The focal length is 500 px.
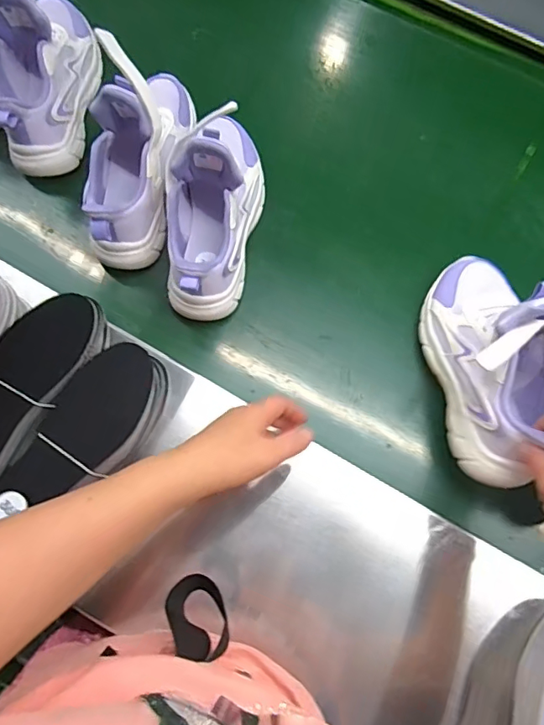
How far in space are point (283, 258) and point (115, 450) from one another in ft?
0.910

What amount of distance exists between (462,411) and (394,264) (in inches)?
7.49

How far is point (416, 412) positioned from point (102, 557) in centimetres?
34.2

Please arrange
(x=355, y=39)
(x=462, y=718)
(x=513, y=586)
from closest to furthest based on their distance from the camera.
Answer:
(x=462, y=718) < (x=513, y=586) < (x=355, y=39)

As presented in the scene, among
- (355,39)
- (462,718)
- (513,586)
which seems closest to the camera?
(462,718)

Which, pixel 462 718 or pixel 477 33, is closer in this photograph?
pixel 462 718

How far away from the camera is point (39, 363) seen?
463 mm

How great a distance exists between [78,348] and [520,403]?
0.419 meters

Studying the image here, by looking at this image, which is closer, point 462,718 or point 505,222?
point 462,718

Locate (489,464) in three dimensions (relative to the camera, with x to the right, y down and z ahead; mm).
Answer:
(191, 90, 442)

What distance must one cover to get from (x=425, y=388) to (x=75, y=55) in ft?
1.785

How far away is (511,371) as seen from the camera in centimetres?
42.2

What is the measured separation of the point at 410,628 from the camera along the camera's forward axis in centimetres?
63.2

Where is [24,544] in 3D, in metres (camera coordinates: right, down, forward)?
(-0.140, 0.103, 0.284)

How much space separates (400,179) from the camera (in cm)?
59.7

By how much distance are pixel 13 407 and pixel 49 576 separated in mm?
198

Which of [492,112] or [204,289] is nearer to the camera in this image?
[204,289]

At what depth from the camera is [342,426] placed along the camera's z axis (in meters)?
0.521

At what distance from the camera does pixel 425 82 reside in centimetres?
62.3

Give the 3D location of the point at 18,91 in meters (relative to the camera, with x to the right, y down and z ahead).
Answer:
(-0.286, -0.305, 0.567)

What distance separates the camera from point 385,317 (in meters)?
0.551

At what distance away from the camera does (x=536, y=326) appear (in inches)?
15.99

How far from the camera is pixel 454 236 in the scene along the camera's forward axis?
22.76 inches
